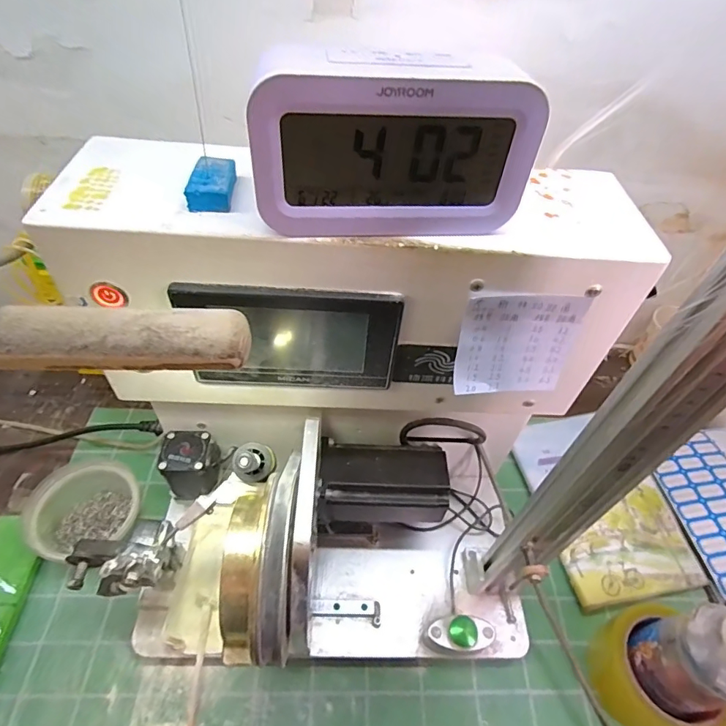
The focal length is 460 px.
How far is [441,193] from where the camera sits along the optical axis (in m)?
0.240

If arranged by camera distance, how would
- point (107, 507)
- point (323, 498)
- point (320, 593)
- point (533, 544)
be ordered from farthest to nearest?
point (107, 507), point (320, 593), point (323, 498), point (533, 544)

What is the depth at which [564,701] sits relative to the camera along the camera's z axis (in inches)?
16.05

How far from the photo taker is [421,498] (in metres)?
0.401

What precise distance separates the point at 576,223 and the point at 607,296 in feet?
0.155

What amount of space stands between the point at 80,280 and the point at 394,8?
1.141 feet

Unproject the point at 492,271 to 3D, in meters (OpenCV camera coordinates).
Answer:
(0.073, -0.052, 0.261)

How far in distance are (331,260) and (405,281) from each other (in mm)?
45

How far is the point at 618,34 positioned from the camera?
415 millimetres

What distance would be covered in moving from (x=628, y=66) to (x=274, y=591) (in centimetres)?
53.4

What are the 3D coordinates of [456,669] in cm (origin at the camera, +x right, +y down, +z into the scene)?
(8.4, 27.7, 41.8)

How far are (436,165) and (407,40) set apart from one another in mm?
273

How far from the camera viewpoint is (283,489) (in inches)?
12.28

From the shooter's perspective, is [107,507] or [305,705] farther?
[107,507]

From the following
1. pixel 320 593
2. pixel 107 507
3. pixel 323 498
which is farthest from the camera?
pixel 107 507

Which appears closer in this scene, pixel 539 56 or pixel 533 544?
pixel 533 544

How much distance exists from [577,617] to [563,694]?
6.9 cm

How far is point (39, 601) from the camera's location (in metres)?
0.438

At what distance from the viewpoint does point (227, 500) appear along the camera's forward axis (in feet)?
1.093

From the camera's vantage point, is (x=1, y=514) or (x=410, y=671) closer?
(x=410, y=671)

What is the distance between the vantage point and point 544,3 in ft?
1.292

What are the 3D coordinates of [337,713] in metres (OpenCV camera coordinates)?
(-0.022, 0.298, 0.393)

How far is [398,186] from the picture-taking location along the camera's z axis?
23.4 cm
